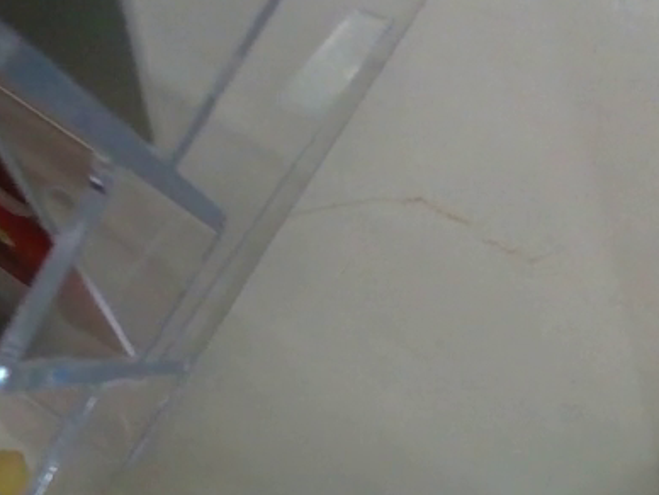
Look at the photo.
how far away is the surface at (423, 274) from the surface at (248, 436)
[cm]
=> Straight line: 3.7 cm.
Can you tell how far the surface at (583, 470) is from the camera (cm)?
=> Depth: 9.5 cm.
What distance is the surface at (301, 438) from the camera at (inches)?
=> I'd estimate 4.0 in.
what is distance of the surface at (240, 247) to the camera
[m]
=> Looks like 0.103 m.
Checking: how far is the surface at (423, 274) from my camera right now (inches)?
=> The depth is 3.9 in.
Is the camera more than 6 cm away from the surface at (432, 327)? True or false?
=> True
